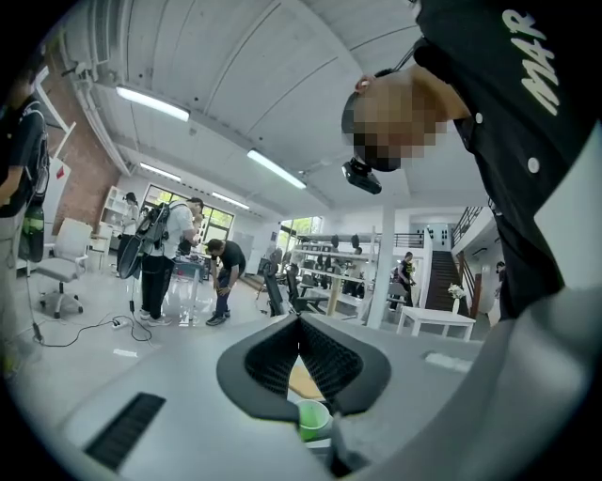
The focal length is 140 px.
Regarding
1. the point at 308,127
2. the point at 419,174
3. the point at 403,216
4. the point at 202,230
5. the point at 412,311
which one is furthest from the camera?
the point at 403,216

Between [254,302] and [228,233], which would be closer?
[254,302]

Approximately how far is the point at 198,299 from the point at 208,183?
10.927 feet

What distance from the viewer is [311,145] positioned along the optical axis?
80.51 inches

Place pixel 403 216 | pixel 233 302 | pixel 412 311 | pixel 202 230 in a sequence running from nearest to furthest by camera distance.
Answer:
pixel 412 311 < pixel 233 302 < pixel 202 230 < pixel 403 216

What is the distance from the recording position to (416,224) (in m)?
7.806

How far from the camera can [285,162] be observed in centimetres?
262.3

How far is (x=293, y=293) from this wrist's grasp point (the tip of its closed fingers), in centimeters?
200.3

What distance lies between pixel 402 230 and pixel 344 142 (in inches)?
330.04

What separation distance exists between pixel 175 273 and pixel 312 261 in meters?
2.891

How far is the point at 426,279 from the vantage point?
14.012 ft

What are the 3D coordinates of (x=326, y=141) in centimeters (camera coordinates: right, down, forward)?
(39.0, -154.5, 189.9)

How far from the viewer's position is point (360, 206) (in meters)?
3.333

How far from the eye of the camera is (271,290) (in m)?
1.242

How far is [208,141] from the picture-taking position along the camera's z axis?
218.3 centimetres

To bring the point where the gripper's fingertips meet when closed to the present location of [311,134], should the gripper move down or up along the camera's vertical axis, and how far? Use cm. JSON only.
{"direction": "up", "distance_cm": 166.7}

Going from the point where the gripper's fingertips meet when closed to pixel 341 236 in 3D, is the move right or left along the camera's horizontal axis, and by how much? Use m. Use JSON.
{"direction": "right", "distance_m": 0.880}

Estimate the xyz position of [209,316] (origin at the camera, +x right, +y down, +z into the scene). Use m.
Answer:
(-1.553, 1.254, 2.010)

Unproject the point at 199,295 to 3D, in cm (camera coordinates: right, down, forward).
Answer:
(-229.1, 121.0, 272.3)

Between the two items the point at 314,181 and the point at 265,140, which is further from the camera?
the point at 314,181

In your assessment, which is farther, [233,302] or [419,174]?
[233,302]

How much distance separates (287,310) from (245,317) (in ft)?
4.955

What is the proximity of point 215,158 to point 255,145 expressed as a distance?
1.229 m

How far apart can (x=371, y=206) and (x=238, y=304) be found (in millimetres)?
3789

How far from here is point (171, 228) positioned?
1179 mm

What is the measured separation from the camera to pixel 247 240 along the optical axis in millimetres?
6079

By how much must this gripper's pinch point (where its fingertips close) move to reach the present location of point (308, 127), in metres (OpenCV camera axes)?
(0.102, -1.699, 1.604)
